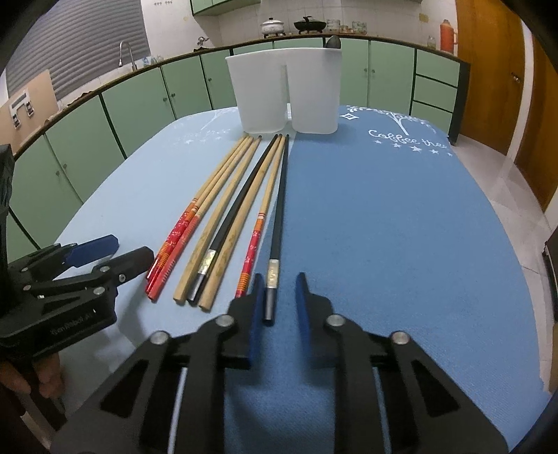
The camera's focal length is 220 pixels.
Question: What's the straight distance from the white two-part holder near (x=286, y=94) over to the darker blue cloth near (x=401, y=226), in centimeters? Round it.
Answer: About 22 cm apart.

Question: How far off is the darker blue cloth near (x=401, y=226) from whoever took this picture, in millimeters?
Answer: Roughly 148 mm from the viewpoint.

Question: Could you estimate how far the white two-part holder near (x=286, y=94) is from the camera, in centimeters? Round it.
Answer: I'd estimate 25 cm.

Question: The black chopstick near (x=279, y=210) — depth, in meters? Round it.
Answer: It's 0.17 m away.

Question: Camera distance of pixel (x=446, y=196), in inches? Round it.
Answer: Roughly 7 in from the viewpoint.

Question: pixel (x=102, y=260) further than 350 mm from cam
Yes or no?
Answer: No

